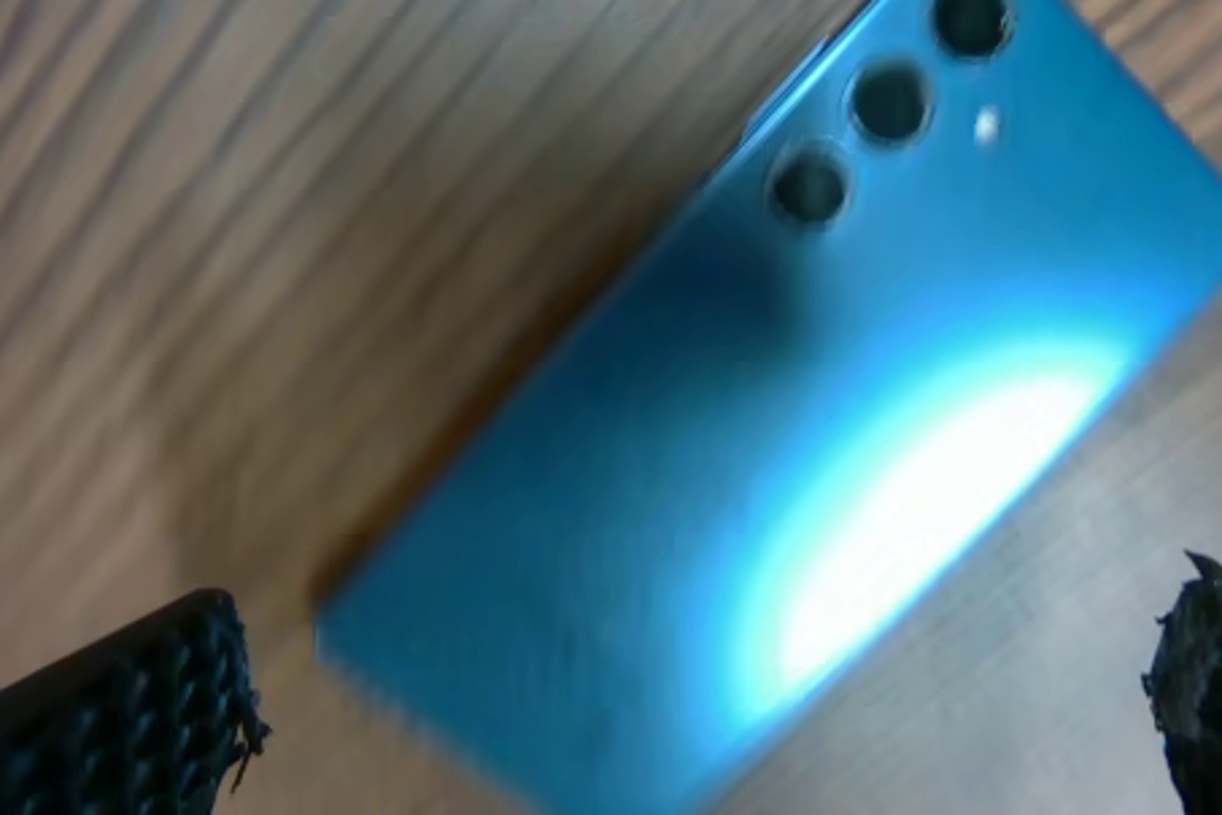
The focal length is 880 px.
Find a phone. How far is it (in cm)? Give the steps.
Pixel: (958, 236)
Edge pixels: (460, 749), (1118, 65)
Span in pixels = sqrt((1118 - 460)^2 + (749 - 65)^2) = 949 px
Physical span: about 15.5 cm
Depth = focal length * physical span / span in pixels = 880 * 15.5 / 949 = 14.4 cm
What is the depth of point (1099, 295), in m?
0.141
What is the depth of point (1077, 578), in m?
0.161
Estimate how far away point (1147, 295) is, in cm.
14.2
